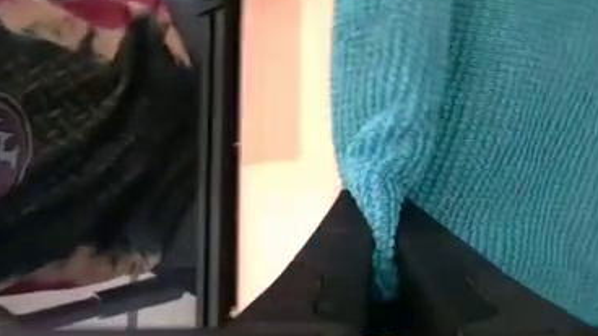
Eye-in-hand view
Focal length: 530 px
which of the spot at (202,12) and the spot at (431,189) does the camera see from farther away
It would be the spot at (202,12).
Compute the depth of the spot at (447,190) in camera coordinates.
It's 4.5in away.
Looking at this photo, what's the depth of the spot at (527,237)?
Somewhere near 4.7in.
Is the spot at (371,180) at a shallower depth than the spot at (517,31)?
yes
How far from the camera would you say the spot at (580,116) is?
Roughly 4.7in.
